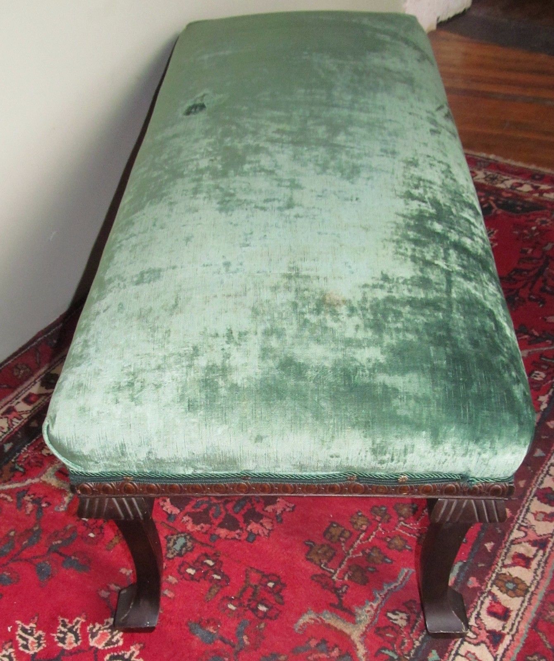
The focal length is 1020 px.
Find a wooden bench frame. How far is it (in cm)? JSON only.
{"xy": [432, 555], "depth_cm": 123.9}
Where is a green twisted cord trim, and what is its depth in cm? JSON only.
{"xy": [291, 477], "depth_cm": 112.2}
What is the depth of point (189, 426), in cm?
107.7
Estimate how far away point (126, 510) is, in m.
1.177
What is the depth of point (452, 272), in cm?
118.3
